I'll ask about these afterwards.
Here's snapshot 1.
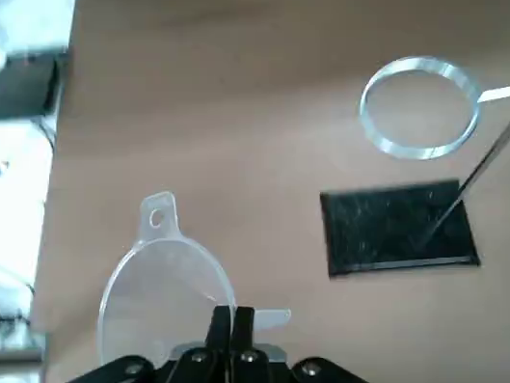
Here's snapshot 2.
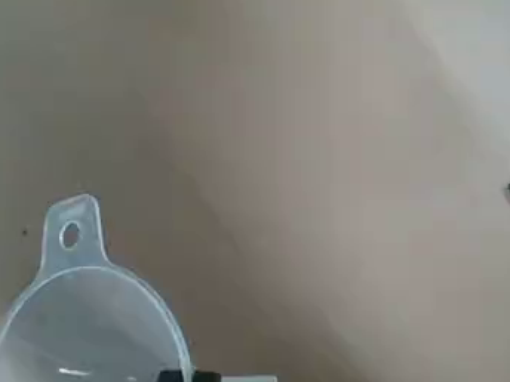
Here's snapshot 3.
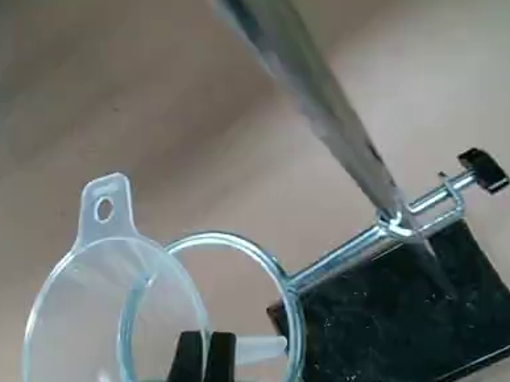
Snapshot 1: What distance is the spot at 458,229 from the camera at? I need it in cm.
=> 52.4 centimeters
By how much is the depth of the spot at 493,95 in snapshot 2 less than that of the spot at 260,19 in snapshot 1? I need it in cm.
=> 26.6 centimeters
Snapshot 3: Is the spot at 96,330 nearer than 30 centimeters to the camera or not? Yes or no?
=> yes
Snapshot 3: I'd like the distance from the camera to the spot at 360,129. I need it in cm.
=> 10.3 centimeters
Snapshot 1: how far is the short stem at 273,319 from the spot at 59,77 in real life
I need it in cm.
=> 72.0 centimeters
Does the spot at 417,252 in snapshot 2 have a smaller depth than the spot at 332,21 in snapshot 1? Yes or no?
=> yes
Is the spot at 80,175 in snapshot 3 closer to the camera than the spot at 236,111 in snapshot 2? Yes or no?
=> no
